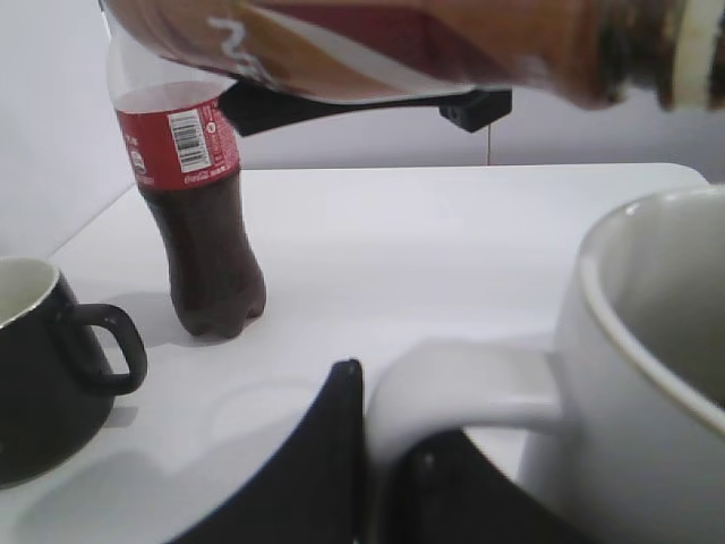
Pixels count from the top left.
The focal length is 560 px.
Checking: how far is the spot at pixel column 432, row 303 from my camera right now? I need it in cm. Depth: 38.9 centimetres.
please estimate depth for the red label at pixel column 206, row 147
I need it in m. 0.310 metres or so.
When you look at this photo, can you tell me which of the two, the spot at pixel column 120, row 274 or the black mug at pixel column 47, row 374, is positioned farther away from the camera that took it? That's the spot at pixel column 120, row 274.
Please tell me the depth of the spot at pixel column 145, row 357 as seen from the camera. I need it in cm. About 29.8 centimetres from the camera.
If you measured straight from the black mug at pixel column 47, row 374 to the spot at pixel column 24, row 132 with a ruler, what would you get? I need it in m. Roughly 0.279 metres.
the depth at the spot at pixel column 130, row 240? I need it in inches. 19.8 inches from the camera.
